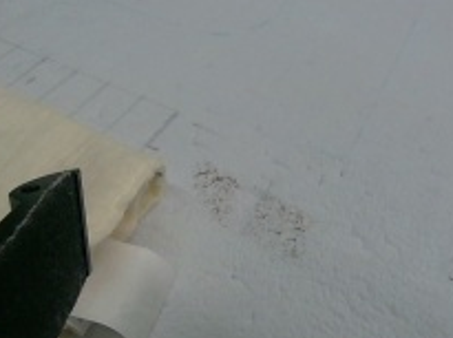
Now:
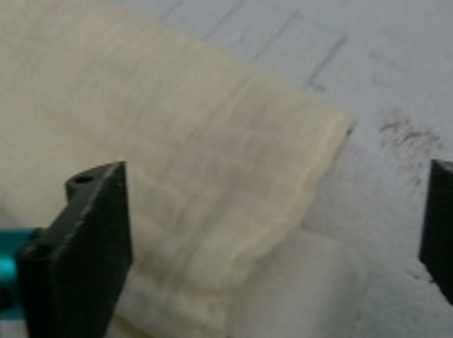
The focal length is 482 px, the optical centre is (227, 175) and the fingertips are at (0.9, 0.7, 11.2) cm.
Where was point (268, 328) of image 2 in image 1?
[92, 310]
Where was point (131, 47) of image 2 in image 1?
[5, 118]
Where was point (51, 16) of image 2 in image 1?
out of view
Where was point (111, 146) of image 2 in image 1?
out of view
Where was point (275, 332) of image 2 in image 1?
[97, 312]
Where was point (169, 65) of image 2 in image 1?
[32, 131]
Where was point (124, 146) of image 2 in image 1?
out of view
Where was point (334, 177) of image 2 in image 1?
[158, 210]
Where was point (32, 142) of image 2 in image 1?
out of view
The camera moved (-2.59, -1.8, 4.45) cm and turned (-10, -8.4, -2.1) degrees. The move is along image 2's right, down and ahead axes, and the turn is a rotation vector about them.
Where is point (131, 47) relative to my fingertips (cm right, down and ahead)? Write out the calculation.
In image 1: (5, 118)
Lens distortion: small
Without the rotation = (5, 118) rotated by (10, 8.4, 2.1) degrees = (83, 29)
Parallax in x = 83 − 131 = -48 px
Pixels from centre = 83 − 227 = -144 px
Depth = (focal length × move right − pixels from centre × move ahead) ÷ parallax = (482 × (-2.59) − (-144) × 4.45) ÷ (-48) = (-1248.38 − (-640.8)) ÷ (-48) = -607.58 ÷ (-48) = 12.7 cm
Right of the camera = (x − centre x) × depth ÷ focal length = (131 − 227) × 12.7 ÷ 482 = -2.5 cm
Down from the camera = (y − centre y) × depth ÷ focal length = (47 − 175) × 12.7 ÷ 482 = -3.4 cm
From the fingertips = (right, down, depth) − fingertips = (-2.5, -3.4, 12.7) − (0.9, 0.7, 11.2) = (-3.4, -4.1, 1.5) cm
Between the fingers? no
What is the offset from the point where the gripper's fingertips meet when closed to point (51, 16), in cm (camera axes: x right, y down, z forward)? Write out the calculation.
In image 1: out of view, so can't triangulate
Depth ≈ 13.5 cm
Right of the camera = (x − centre x) × depth ÷ focal length = (51 − 227) × 13.5 ÷ 482 = -4.9 cm
Down from the camera = (y − centre y) × depth ÷ focal length = (16 − 175) × 13.5 ÷ 482 = -4.5 cm
From the fingertips = (right, down, depth) − fingertips = (-4.9, -4.5, 13.5) − (0.9, 0.7, 11.2) = (-5.8, -5.2, 2.3) cm
Between the fingers? no
